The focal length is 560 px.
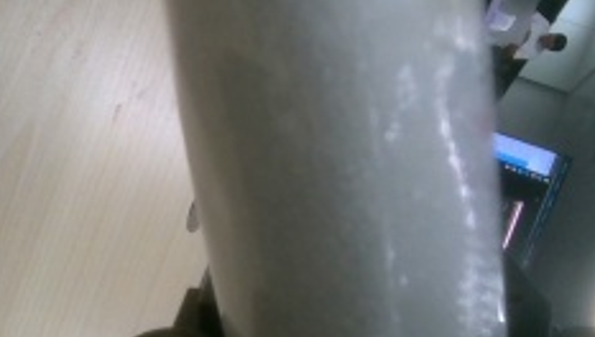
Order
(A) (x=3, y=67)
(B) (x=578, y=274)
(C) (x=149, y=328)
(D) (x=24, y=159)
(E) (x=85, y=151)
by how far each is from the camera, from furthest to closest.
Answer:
(B) (x=578, y=274)
(C) (x=149, y=328)
(E) (x=85, y=151)
(D) (x=24, y=159)
(A) (x=3, y=67)

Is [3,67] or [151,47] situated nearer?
[3,67]

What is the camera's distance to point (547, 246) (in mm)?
3701

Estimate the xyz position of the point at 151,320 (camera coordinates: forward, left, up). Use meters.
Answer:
(0.514, 0.137, -0.144)

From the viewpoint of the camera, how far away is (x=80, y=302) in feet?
1.238

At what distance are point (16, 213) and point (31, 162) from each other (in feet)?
0.092

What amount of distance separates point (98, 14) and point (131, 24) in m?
0.034

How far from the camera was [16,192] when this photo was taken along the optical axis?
0.919 feet

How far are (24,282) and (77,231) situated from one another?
0.153 feet

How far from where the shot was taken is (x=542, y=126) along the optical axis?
384.8 cm

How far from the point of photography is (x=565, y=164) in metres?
3.799

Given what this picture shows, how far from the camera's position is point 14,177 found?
0.903 ft

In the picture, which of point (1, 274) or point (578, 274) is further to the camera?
point (578, 274)

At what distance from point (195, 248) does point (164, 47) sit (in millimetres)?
250

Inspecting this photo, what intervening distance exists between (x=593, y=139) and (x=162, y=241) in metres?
3.946

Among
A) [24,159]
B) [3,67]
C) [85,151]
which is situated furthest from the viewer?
[85,151]

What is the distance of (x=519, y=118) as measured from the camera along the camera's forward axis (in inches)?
152.53

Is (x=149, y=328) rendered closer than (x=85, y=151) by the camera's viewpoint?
No

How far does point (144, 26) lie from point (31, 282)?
16.4 centimetres

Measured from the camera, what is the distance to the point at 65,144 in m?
0.305

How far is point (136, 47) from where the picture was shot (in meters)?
0.340

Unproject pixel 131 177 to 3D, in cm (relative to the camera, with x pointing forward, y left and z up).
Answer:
(38.8, 11.6, -0.7)

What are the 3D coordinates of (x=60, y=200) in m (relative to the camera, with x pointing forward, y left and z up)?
(0.318, 0.136, -0.019)
